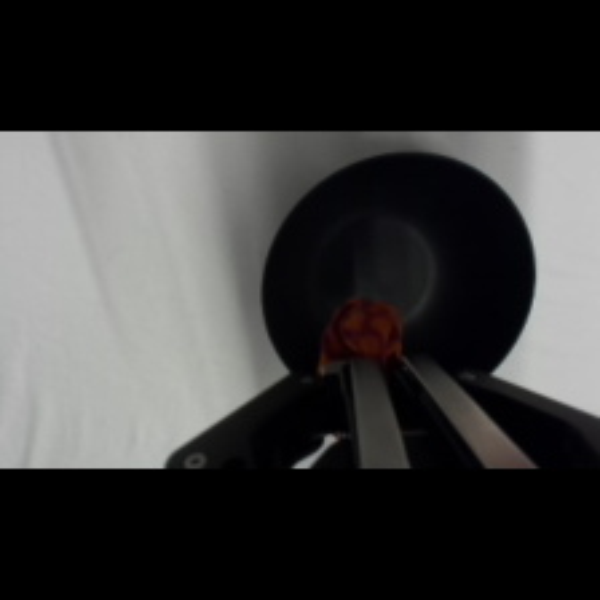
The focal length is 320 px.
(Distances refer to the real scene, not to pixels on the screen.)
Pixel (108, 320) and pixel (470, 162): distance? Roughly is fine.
About 31 cm.
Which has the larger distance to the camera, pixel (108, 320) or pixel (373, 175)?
Pixel (108, 320) is deeper.
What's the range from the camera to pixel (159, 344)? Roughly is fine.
Roughly 28 cm from the viewpoint.
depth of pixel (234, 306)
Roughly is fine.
I'd estimate 27 cm.
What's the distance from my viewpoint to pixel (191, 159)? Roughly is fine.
It's roughly 24 cm from the lens.
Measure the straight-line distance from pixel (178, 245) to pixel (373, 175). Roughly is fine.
Roughly 15 cm.
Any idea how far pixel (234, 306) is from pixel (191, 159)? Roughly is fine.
Roughly 12 cm in a straight line.
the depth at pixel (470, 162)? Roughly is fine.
Approximately 24 cm.
